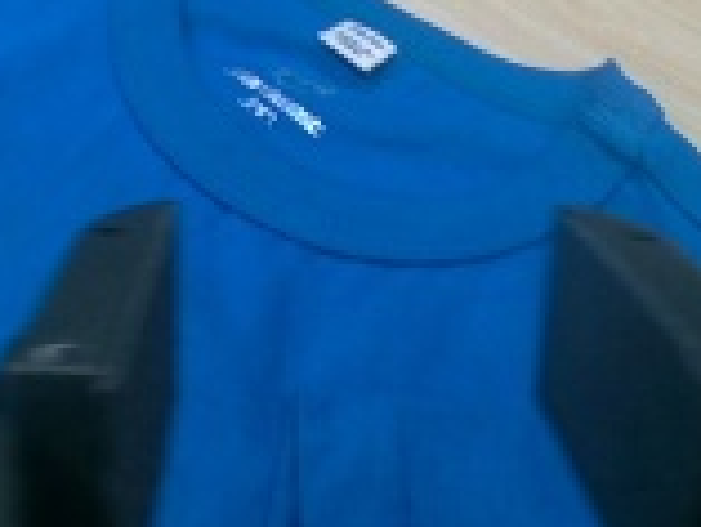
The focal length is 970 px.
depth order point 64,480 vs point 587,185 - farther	point 587,185
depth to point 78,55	0.215 meters
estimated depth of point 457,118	0.217 meters
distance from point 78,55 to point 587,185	0.116 meters
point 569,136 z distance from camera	0.215 meters
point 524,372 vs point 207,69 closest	point 524,372
